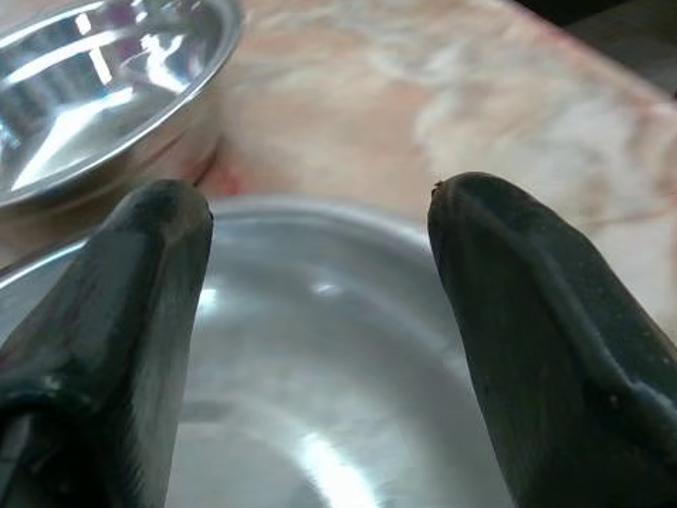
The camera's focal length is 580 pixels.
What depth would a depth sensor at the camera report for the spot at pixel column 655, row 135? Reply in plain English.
The distance from the camera to the spot at pixel column 655, row 135 is 18 centimetres.
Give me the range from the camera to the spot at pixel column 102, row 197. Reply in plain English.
The image puts the spot at pixel column 102, row 197 at a depth of 17 centimetres.
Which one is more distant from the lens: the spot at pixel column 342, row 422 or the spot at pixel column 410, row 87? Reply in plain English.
Of the spot at pixel column 342, row 422 and the spot at pixel column 410, row 87, the one sitting further away is the spot at pixel column 410, row 87.
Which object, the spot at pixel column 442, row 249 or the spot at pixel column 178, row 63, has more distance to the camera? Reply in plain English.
Between the spot at pixel column 442, row 249 and the spot at pixel column 178, row 63, the greater distance from the camera belongs to the spot at pixel column 178, row 63.
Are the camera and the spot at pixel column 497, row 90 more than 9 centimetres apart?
Yes
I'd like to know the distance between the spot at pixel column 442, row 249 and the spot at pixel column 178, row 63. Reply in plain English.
As the crow flies, the spot at pixel column 442, row 249 to the spot at pixel column 178, row 63 is 17 centimetres.
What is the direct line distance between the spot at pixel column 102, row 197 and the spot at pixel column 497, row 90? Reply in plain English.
The distance from the spot at pixel column 102, row 197 to the spot at pixel column 497, row 90 is 14 centimetres.
